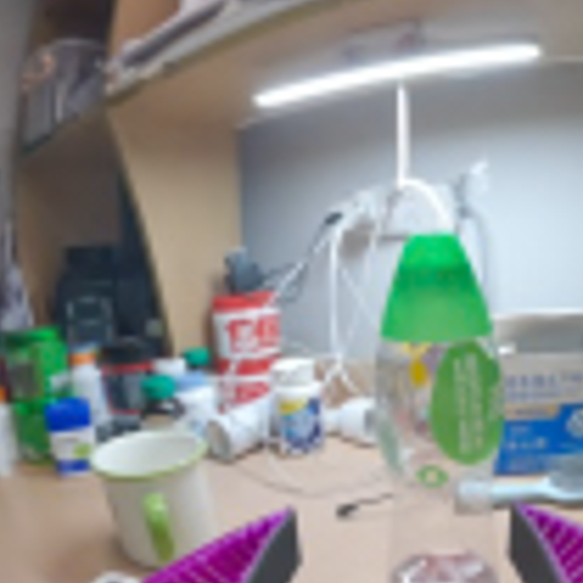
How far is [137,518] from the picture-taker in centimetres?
32.7

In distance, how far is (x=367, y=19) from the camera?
0.393 meters

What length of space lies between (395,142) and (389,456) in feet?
2.064

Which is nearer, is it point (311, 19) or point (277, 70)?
point (311, 19)

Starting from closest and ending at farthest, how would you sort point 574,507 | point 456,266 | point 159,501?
point 456,266 < point 159,501 < point 574,507

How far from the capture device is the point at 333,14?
383 mm

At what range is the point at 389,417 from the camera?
0.683 ft

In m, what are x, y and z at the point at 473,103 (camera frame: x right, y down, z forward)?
(0.261, -0.289, 0.666)

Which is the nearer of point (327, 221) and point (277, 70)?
point (277, 70)

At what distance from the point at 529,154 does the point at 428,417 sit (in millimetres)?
569

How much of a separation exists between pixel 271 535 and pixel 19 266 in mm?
903

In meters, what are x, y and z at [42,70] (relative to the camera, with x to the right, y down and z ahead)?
(-0.449, -0.373, 0.687)

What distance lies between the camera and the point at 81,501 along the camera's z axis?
46.4cm

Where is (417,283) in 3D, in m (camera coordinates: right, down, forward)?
(0.054, -0.004, 0.206)

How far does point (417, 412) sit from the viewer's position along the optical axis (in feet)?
0.649

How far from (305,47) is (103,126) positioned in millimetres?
383

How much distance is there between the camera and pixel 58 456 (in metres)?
0.516

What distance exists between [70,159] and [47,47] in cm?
25.1

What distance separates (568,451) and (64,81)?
86.6 cm

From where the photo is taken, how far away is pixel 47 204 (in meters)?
0.896

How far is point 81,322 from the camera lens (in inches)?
30.27

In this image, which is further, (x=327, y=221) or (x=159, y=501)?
(x=327, y=221)

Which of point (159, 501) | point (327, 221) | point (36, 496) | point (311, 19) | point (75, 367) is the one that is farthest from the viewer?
point (327, 221)
